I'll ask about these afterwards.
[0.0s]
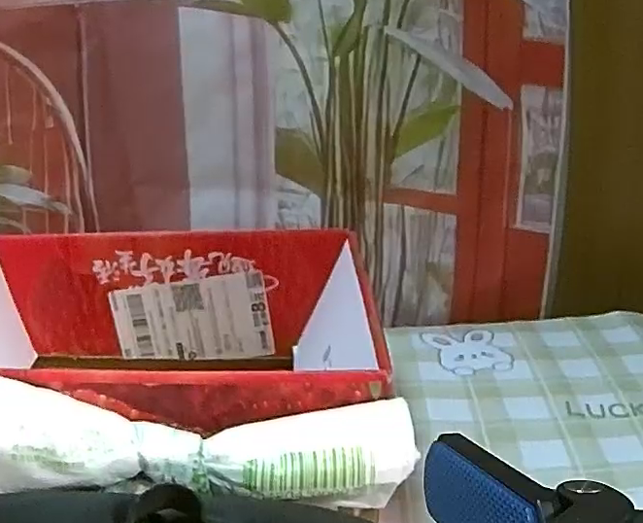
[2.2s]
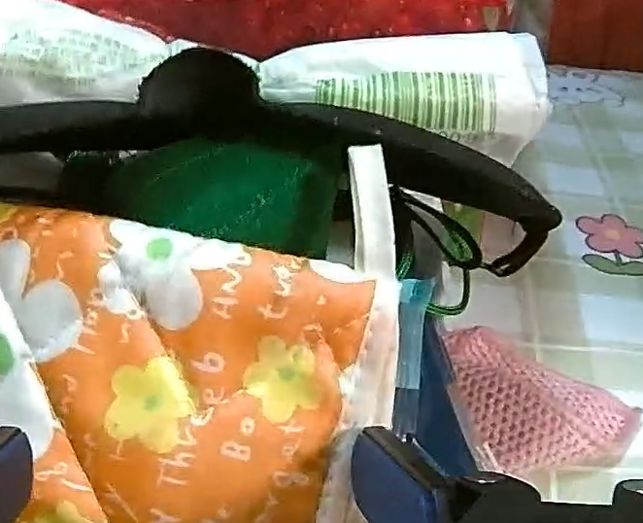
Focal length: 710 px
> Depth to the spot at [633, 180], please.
The spot at [633, 180] sits about 42.5cm away.
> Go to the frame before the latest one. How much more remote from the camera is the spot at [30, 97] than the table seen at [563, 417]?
The spot at [30, 97] sits 18.5cm further back.
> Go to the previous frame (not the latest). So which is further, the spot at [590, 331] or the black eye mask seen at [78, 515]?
The spot at [590, 331] is deeper.
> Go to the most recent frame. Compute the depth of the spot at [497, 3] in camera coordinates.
27.0cm, roughly.
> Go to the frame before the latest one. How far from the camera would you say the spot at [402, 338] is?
I'd estimate 71.1cm.
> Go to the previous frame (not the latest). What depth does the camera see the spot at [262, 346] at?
I'd say 61.9cm.
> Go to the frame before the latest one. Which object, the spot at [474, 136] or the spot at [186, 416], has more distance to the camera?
The spot at [474, 136], by depth.
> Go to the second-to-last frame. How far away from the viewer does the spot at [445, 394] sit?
The spot at [445, 394] sits about 60.3cm away.
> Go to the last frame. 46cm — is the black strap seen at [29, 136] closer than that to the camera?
yes
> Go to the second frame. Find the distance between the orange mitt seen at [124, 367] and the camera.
Around 16.4cm.
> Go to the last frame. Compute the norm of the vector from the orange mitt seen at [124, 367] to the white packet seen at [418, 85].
It comes to 14.7cm.
